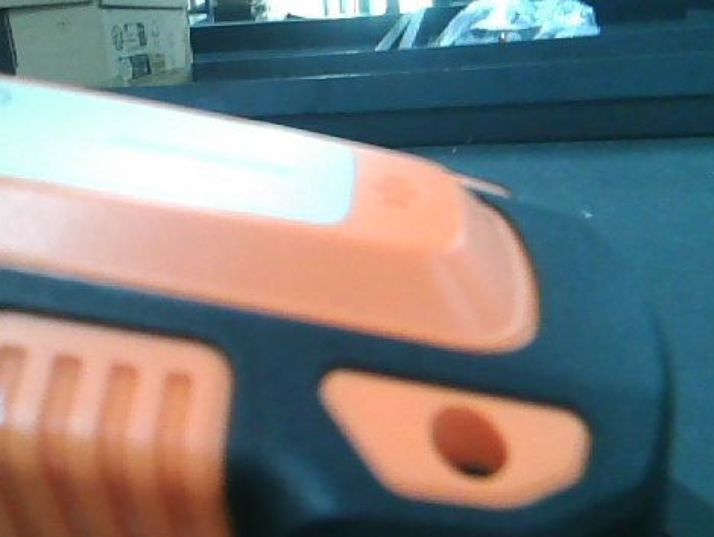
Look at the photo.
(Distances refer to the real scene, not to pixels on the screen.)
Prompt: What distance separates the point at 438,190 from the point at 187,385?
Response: 1.5 in

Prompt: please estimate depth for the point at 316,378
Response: 2.5 in

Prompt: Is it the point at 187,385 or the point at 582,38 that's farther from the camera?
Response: the point at 582,38

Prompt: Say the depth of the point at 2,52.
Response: 32.4 in

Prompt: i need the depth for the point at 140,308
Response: 2.5 in

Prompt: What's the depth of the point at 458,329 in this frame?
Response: 2.7 in

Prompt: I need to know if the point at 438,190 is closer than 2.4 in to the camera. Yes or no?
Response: no

